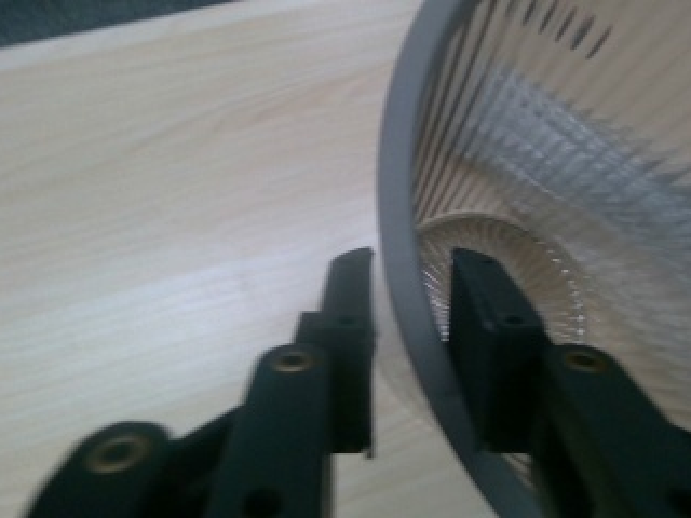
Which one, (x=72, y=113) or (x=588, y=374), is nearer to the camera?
(x=588, y=374)

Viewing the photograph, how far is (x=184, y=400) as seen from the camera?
33.1 cm

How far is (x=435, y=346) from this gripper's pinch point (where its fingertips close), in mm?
24

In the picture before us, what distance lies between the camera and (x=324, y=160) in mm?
377

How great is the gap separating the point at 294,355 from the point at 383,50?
0.386 metres

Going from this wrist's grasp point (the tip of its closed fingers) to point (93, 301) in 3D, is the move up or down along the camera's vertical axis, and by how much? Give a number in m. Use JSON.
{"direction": "down", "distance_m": 0.023}

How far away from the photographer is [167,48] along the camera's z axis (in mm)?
391

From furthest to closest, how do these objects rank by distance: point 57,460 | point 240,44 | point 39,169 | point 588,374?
point 240,44 > point 39,169 > point 57,460 > point 588,374

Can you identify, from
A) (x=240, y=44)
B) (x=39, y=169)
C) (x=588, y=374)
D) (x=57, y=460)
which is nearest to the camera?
(x=588, y=374)

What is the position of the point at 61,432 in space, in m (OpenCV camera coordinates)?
(-0.192, 0.118, 0.324)

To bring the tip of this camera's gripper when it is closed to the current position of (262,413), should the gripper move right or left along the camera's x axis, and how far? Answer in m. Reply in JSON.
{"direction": "left", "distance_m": 0.026}

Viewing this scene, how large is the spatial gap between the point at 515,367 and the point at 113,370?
32.6 cm

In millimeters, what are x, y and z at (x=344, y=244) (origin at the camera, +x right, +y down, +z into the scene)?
(0, -11, 362)

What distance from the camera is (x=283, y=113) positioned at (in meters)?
0.384

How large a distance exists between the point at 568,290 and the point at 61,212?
387 millimetres

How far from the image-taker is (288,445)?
0.179ft

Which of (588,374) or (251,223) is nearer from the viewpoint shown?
(588,374)

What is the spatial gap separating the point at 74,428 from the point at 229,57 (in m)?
0.304

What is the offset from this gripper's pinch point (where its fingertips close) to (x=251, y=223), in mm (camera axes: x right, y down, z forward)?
(-86, -35, 249)

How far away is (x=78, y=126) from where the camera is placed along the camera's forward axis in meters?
0.372

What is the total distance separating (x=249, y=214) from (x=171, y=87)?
126 millimetres

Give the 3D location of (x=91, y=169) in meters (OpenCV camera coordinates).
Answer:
(-0.193, -0.068, 0.365)

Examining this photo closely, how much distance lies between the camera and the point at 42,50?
1.263ft

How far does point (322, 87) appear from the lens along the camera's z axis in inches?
15.42

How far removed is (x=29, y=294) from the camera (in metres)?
0.343

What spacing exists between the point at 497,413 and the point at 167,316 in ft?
1.008
